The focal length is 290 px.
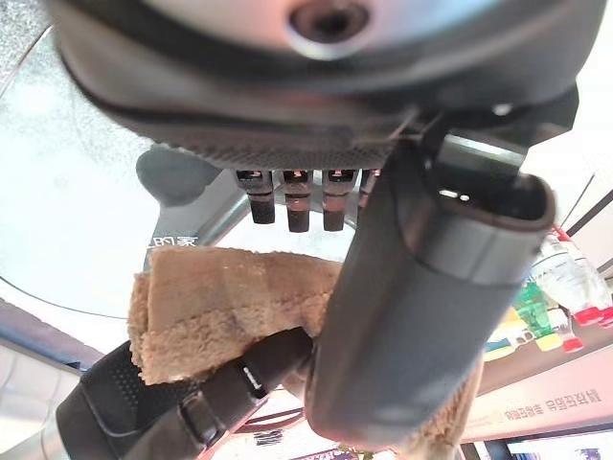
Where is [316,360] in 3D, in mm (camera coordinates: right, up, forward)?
(-1, -43, 105)

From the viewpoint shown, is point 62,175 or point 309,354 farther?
point 62,175

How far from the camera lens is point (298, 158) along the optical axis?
8.0cm

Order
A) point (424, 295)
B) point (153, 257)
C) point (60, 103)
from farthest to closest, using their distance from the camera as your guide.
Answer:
point (60, 103) > point (153, 257) > point (424, 295)

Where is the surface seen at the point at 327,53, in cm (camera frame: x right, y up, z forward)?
(0.1, 3.1, 4.8)

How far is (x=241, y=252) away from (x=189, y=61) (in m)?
0.12

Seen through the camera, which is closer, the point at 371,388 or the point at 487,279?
the point at 487,279

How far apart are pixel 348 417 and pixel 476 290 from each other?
0.07 meters

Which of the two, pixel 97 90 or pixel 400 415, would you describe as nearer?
pixel 97 90

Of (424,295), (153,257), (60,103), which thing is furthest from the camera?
(60,103)

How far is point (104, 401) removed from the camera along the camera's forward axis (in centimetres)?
17.3

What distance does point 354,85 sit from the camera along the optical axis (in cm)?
5.1

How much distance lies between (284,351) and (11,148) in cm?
89.3

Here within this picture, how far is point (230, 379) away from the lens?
154mm

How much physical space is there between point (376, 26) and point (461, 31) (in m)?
0.01

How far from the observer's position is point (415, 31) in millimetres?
44

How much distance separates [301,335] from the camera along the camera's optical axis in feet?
0.54

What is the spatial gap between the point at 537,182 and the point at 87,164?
0.91m

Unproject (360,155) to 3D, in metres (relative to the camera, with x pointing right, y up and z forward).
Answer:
(0.011, 0.023, 0.078)

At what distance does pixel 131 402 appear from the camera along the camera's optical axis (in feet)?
0.57

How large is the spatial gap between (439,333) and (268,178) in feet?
0.31

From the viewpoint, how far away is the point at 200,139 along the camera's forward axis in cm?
6.6

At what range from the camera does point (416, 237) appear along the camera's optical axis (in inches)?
2.39
